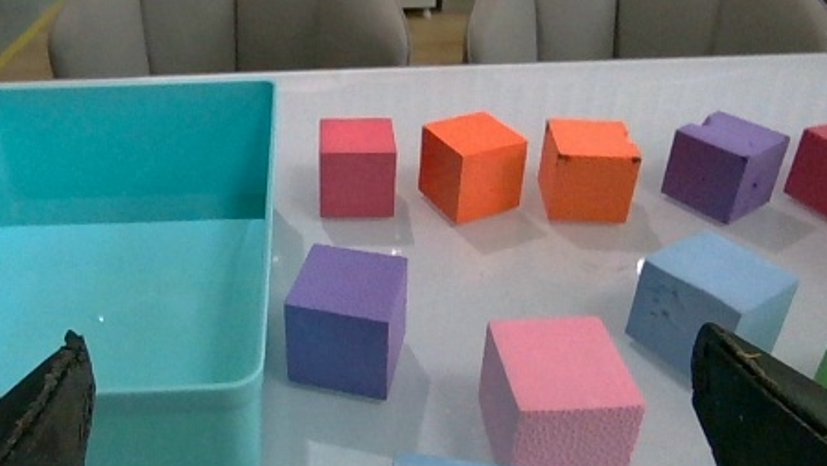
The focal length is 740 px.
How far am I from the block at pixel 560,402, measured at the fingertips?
It's 27.2 cm.
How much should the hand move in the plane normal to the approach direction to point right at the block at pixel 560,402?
You'd move 10.9 cm to the right and 18.8 cm down.
